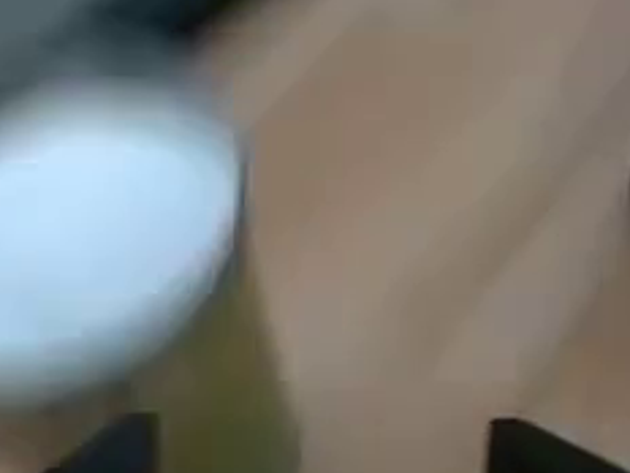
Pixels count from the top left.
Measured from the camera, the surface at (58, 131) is 14.9 centimetres away.
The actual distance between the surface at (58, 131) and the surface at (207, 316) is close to 4.5 centimetres.
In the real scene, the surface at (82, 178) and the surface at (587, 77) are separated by 19.4 centimetres, point to point.
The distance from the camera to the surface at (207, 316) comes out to 13.0 centimetres.
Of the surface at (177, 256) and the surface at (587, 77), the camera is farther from the surface at (587, 77).
